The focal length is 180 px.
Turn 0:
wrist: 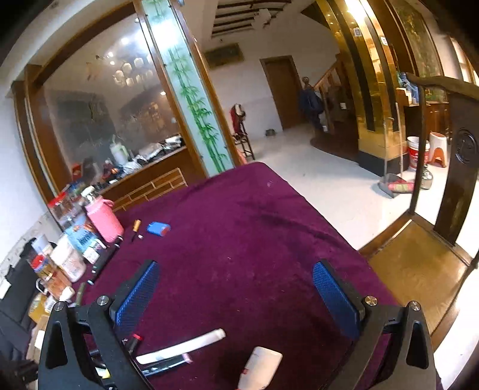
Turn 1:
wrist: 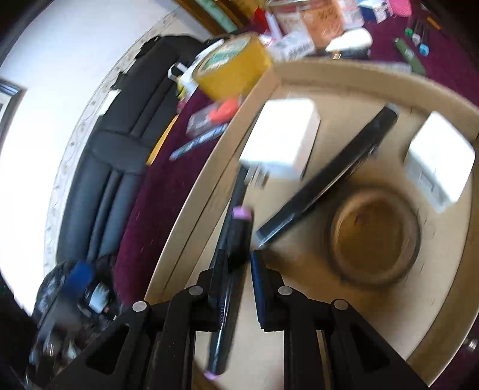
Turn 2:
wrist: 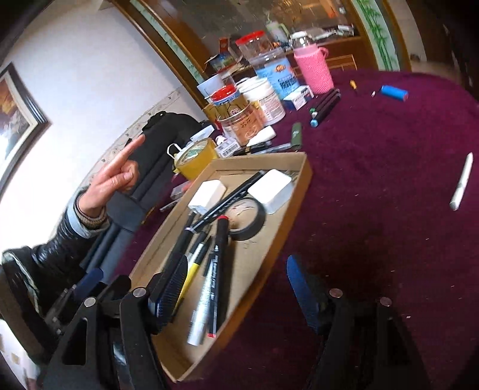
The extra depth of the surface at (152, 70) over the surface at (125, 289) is 3.8 feet.
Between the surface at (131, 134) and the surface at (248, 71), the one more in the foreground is the surface at (248, 71).
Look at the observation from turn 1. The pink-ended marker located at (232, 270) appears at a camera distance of 0.4 feet.
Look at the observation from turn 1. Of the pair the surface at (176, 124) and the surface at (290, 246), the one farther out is the surface at (176, 124).
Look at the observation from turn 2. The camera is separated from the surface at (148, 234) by 1.3 feet.
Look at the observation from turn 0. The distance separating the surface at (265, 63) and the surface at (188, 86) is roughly 12.6 feet.
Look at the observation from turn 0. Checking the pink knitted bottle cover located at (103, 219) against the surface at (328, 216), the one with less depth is the pink knitted bottle cover located at (103, 219).
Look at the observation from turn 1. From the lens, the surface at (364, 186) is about 0.3 feet away.
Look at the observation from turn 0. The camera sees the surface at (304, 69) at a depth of 11.7 feet.
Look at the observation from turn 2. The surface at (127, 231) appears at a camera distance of 3.3 feet.
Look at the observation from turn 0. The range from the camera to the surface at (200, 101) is 3.6 feet.
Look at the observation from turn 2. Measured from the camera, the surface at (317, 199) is 0.7 feet away.
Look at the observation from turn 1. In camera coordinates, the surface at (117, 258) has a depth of 0.8 feet.
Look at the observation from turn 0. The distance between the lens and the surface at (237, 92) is 12.3 feet.
